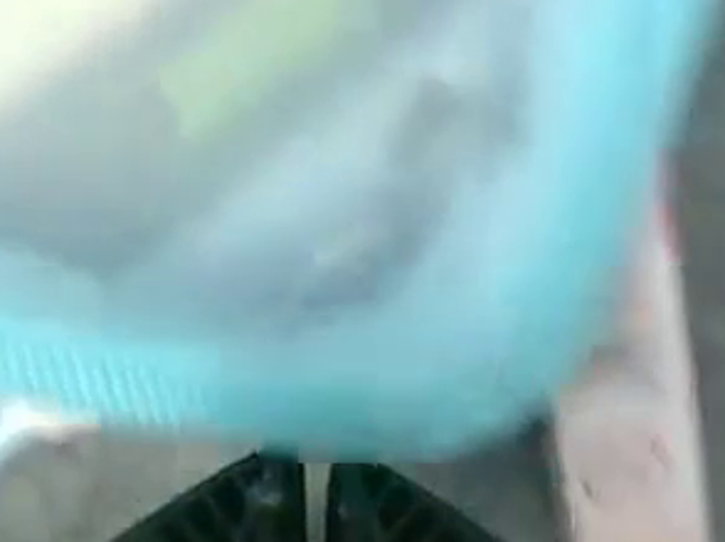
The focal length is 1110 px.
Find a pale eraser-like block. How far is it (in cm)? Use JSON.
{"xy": [627, 422], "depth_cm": 12.7}
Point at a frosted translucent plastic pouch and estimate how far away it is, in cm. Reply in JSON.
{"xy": [210, 72], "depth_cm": 12.7}
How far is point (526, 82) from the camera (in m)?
0.13
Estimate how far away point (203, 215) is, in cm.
13.0
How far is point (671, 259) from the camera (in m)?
0.12
